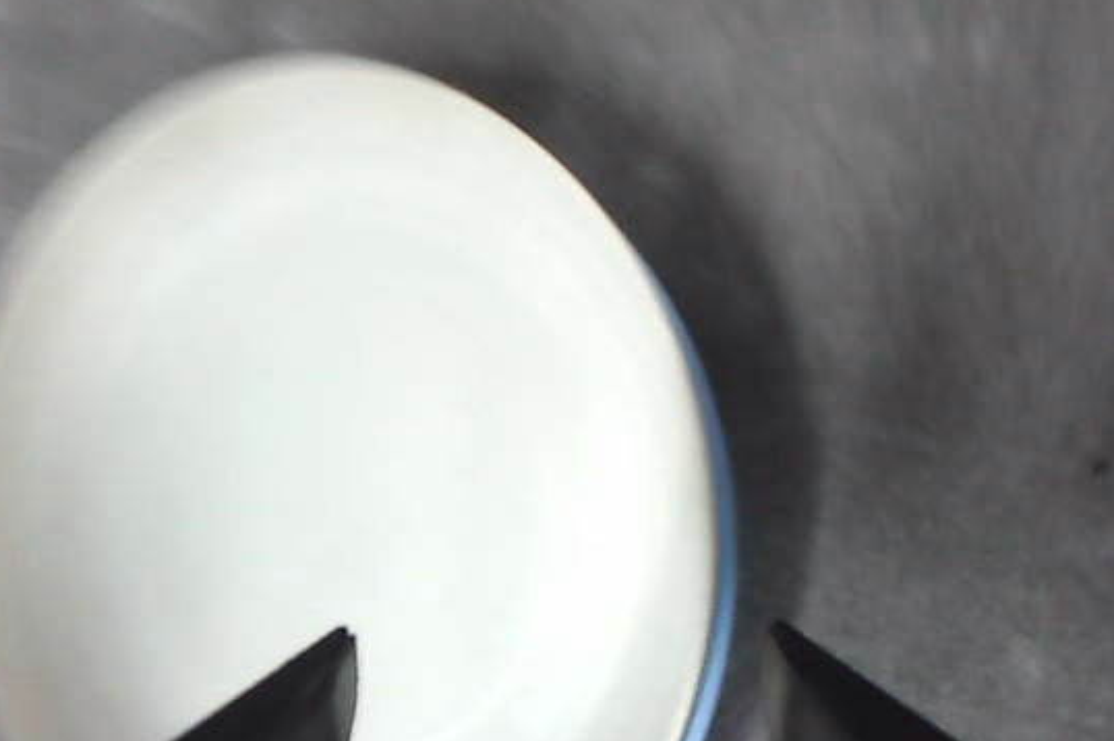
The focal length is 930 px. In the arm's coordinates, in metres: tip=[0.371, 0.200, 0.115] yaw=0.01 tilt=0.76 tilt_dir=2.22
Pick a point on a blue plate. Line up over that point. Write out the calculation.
Blue plate: at (715, 561)
Going straight down, the gripper lands at: (702, 652)
Offset right in the picture ≈ 0.004 m
Offset up in the picture ≈ 0.016 m
Picture right, in the arm's axes = (cos(yaw), sin(yaw)) = (cos(0.01), sin(0.01)) = (1.000, 0.010)
Picture up, in the arm's axes = (-sin(yaw), cos(yaw)) = (-0.010, 1.000)
Move = offset right × picture right + offset up × picture up = 0.004 × (1.000, 0.010) + 0.016 × (-0.010, 1.000) = (0.004, 0.016) m
Goal = tip + move = (0.371, 0.200) + (0.004, 0.016) = (0.375, 0.216) m
Distance to move = √(0.004² + 0.016²) = 0.016 m
Lined up before moving (within 0.02 m)? 0.016 < 0.02, so yes
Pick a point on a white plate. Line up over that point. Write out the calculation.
White plate: at (313, 477)
Going straight down, the gripper lands at: (702, 652)
Offset right in the picture ≈ -0.106 m
Offset up in the picture ≈ 0.041 m
Picture right, in the arm's axes = (cos(yaw), sin(yaw)) = (cos(0.01), sin(0.01)) = (1.000, 0.010)
Picture up, in the arm's axes = (-sin(yaw), cos(yaw)) = (-0.010, 1.000)
Move = offset right × picture right + offset up × picture up = -0.106 × (1.000, 0.010) + 0.041 × (-0.010, 1.000) = (-0.106, 0.040) m
Goal = tip + move = (0.371, 0.200) + (-0.106, 0.040) = (0.265, 0.240) m
Distance to move = √((-0.106)² + 0.040²) = 0.113 m
Lined up before moving (within 0.02 m)? 0.113 ≥ 0.02, so no
